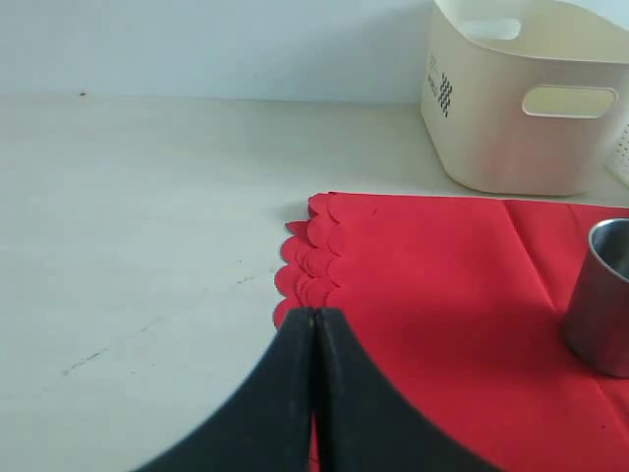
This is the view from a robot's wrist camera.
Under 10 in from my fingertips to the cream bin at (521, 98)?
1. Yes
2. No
2

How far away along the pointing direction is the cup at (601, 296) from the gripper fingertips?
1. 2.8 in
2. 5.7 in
2

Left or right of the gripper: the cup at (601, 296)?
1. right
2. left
1

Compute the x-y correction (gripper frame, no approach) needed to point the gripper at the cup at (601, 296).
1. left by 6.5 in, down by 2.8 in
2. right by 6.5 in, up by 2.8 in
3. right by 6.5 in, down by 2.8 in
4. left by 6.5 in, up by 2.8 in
3

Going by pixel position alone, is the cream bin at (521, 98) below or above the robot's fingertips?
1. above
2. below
1

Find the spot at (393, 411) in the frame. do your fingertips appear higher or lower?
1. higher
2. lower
1

